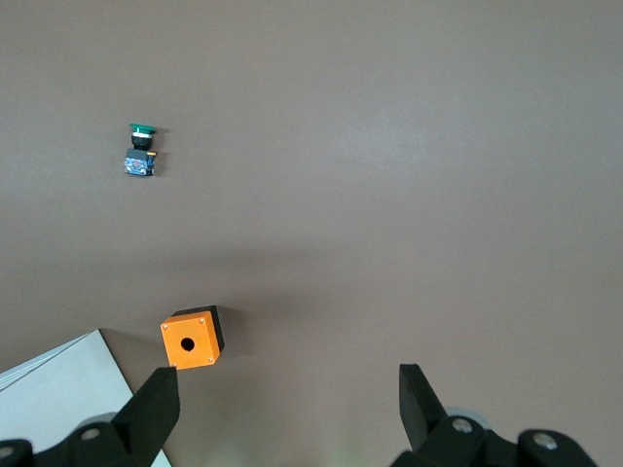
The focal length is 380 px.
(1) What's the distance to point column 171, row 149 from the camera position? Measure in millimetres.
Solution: 607 millimetres.
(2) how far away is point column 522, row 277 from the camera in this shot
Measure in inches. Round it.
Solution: 24 inches.
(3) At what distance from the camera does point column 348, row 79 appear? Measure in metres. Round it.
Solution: 0.59 metres.
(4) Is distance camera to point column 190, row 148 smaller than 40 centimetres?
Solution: No.
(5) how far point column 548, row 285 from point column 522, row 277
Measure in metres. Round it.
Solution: 0.05 metres.
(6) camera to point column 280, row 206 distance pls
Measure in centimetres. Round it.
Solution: 61 centimetres.
